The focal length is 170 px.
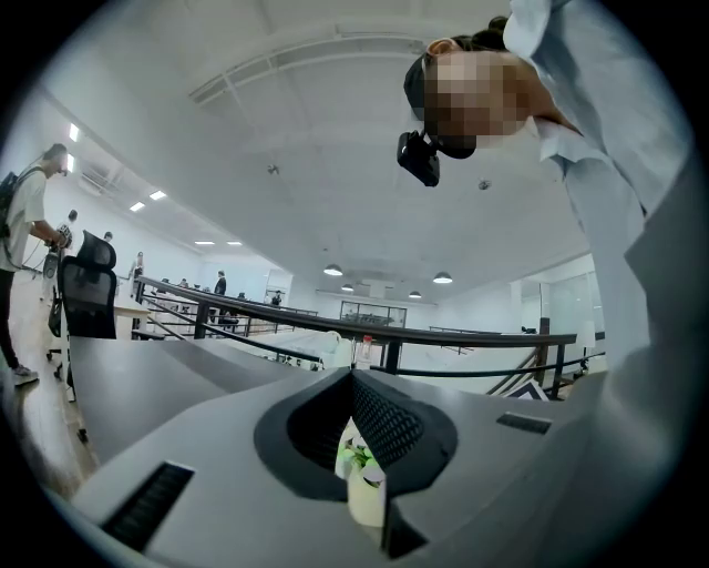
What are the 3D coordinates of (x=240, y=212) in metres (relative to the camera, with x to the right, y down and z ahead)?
(-2.246, -1.388, 2.786)

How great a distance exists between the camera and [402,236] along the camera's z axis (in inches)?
173.87

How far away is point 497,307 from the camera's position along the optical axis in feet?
12.06

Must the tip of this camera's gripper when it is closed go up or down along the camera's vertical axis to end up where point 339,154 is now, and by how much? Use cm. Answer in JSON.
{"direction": "up", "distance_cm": 221.9}

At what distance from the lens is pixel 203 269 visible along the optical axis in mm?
5185

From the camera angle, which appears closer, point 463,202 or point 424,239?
point 463,202

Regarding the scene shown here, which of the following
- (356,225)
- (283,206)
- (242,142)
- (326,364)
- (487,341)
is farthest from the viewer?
(356,225)

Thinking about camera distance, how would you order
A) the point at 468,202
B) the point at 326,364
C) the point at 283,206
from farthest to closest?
the point at 283,206 > the point at 468,202 > the point at 326,364

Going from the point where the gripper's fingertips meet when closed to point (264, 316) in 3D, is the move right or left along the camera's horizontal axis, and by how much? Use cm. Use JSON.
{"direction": "left", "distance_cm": 55.4}

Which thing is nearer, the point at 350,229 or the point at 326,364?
the point at 326,364

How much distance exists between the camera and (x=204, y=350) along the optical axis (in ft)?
2.14

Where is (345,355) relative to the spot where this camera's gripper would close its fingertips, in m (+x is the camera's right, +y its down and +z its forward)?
(-0.046, 0.224, 0.496)

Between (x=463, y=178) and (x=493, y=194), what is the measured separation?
0.77m

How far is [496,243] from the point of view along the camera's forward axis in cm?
332.7

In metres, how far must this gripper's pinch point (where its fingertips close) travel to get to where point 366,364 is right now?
0.60

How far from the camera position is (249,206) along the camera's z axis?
2.92 meters

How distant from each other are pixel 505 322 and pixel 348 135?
5230 mm

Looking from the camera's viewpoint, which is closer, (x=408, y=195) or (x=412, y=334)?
(x=412, y=334)

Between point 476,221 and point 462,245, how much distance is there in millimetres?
1080

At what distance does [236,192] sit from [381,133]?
269.3cm

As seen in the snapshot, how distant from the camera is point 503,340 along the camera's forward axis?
75.6 cm

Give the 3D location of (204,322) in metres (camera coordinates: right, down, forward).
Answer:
(-1.155, 0.303, 1.011)

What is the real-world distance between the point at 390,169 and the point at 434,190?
0.96 metres

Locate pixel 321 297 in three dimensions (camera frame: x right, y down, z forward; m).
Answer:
(-1.370, 0.624, 6.810)

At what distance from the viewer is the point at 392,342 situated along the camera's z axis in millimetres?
855

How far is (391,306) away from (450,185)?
4.93 m

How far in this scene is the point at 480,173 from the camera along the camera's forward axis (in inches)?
84.74
